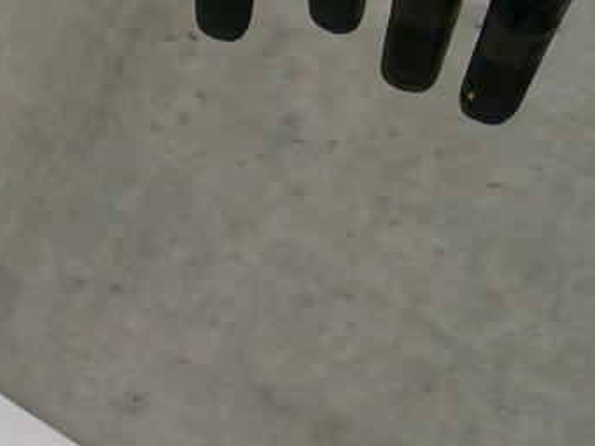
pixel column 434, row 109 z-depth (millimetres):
682
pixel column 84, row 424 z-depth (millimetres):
699
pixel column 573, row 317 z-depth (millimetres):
683
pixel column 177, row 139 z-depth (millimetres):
690
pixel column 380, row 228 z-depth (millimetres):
686
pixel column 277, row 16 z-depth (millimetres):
685
